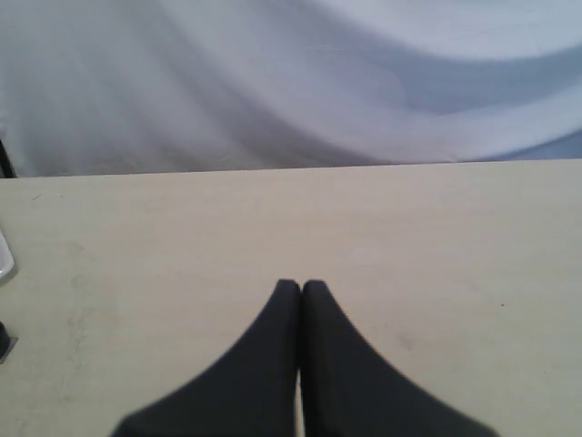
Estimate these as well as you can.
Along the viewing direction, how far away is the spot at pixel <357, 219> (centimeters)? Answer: 56.7 centimeters
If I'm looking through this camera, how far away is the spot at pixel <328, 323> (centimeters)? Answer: 9.2 centimeters
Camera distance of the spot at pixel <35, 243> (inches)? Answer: 21.1 inches
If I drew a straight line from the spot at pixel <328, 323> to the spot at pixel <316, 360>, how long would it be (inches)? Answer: 0.5 inches
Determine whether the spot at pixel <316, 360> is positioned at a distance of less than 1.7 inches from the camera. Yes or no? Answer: No
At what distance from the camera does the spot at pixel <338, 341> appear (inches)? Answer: 3.3 inches
